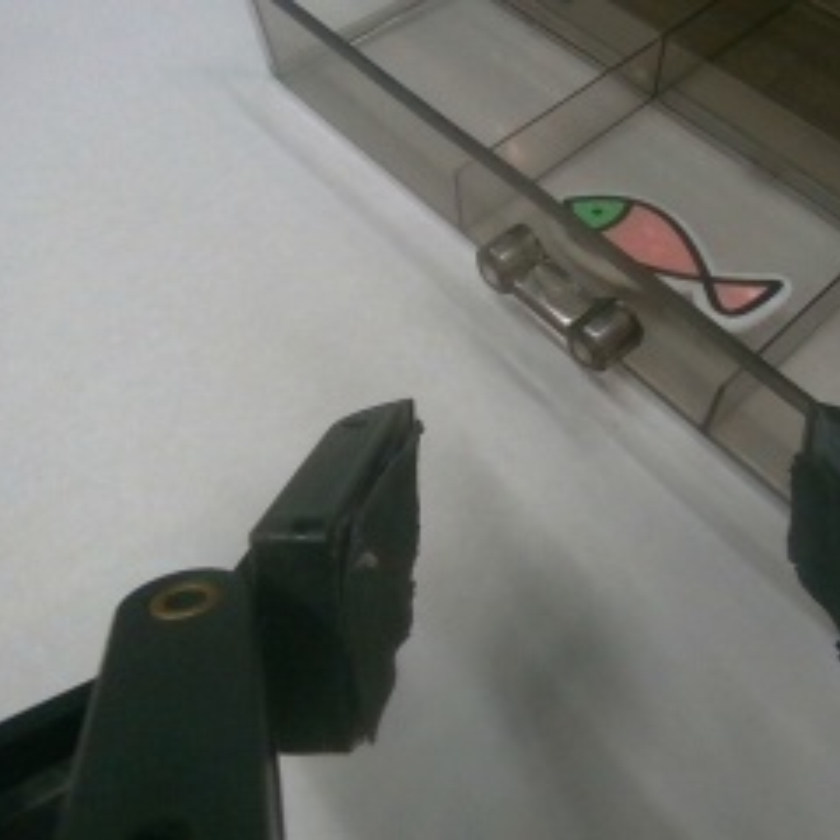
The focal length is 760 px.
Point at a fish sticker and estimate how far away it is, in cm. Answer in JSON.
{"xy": [740, 299], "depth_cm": 15.8}
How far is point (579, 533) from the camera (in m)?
0.14
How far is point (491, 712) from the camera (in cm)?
12.2
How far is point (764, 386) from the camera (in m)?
0.12
